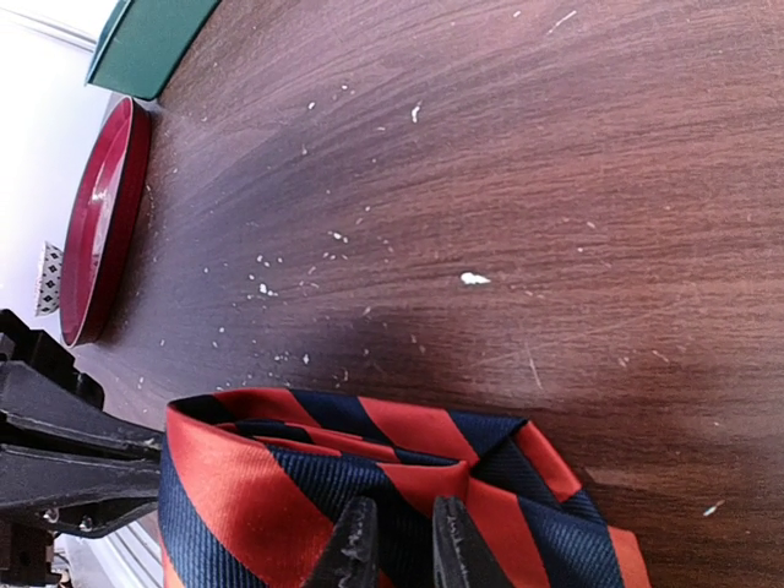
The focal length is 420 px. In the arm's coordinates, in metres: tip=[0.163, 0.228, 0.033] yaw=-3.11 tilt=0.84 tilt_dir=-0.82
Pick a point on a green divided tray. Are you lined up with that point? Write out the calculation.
Green divided tray: pixel (145, 37)
Where the gripper would land if it went straight down: (404, 514)
Error right in the picture ≈ -0.275 m
Error up in the picture ≈ 0.336 m
Picture right, in the arm's axes = (cos(yaw), sin(yaw)) = (cos(-3.11), sin(-3.11)) = (-1.000, -0.032)
Picture up, in the arm's axes = (-sin(yaw), cos(yaw)) = (0.032, -1.000)
Move = error right * picture right + error up * picture up = -0.275 * (-1.000, -0.032) + 0.336 * (0.032, -1.000) = (0.286, -0.327) m
Target = tip + move = (0.163, 0.228) + (0.286, -0.327) = (0.449, -0.099) m
Distance to move = sqrt(0.286^2 + (-0.327)^2) = 0.434 m
Lined up (within 0.02 m)? 0.434 >= 0.02, so no
